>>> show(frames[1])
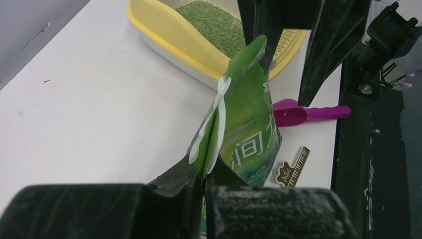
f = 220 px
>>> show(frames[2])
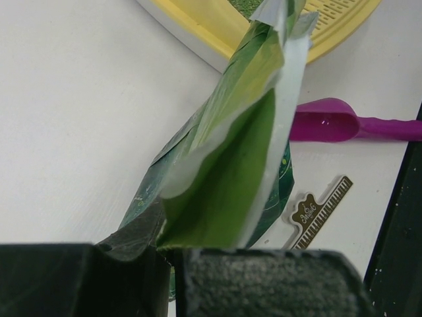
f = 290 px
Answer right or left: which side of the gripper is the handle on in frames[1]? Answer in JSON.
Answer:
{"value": "right"}
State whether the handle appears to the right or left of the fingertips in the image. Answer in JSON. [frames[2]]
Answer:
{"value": "right"}
